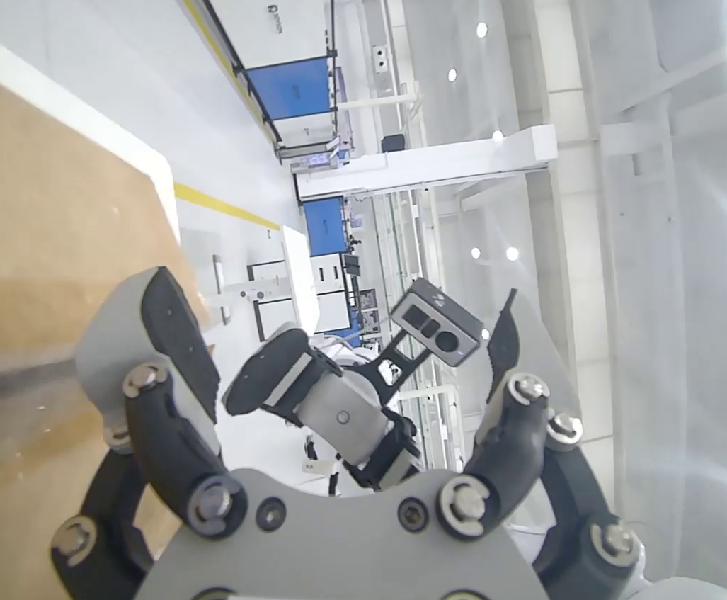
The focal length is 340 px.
The range from the camera to the point at (676, 247) is 3.78m.
In the comparison between the point at (251, 276) and the point at (640, 360), the closer to the camera is the point at (251, 276).
The image puts the point at (457, 334) at a depth of 0.25m.
Measured from the camera, the point at (611, 389) sits behind the point at (124, 304) by 5.03m.
The depth of the point at (199, 52) is 2.32m.
From the point at (611, 389) to the point at (124, 304) it is 6.38m.
